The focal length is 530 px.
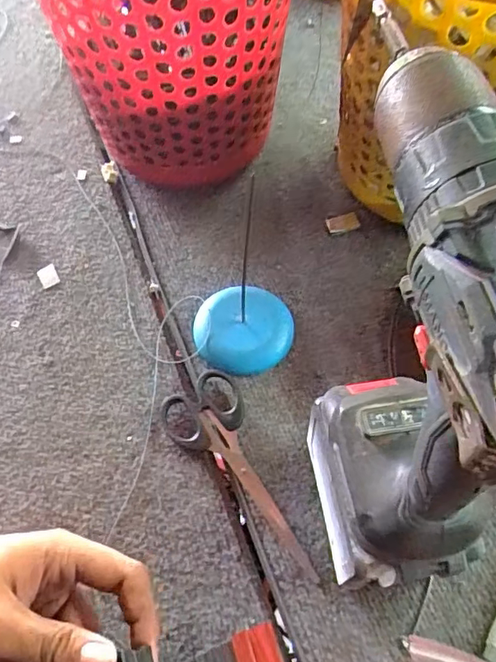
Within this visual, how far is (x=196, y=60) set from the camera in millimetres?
421

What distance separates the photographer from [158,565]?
0.38 metres

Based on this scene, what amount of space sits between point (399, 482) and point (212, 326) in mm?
233

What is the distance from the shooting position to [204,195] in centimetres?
55.8

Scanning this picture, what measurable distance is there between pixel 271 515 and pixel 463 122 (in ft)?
0.99

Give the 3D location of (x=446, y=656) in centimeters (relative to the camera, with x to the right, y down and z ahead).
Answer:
(12.0, 19.7, 32.0)

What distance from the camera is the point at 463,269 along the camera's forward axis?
0.487 ft

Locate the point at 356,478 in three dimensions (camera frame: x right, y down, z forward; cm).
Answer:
(5.7, 7.8, 28.0)

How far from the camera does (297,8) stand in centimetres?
75.3

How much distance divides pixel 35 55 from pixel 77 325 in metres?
0.41

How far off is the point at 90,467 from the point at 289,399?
0.551 ft

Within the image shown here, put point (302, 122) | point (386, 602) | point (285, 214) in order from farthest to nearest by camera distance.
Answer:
point (302, 122) > point (285, 214) > point (386, 602)

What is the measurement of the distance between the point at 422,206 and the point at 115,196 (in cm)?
45.2

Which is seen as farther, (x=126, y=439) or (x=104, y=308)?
(x=104, y=308)

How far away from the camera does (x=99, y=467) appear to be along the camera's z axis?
417 millimetres

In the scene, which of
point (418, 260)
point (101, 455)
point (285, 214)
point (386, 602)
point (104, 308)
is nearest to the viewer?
point (418, 260)

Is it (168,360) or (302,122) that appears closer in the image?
(168,360)

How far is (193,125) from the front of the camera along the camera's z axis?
47.9 centimetres

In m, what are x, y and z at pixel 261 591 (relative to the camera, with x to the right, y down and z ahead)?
(0.009, 0.179, 0.364)

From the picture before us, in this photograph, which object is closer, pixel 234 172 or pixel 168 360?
pixel 168 360

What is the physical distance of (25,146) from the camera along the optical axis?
0.60 meters

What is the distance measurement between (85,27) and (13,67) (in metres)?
0.33

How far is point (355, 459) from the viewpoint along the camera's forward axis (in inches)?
11.15
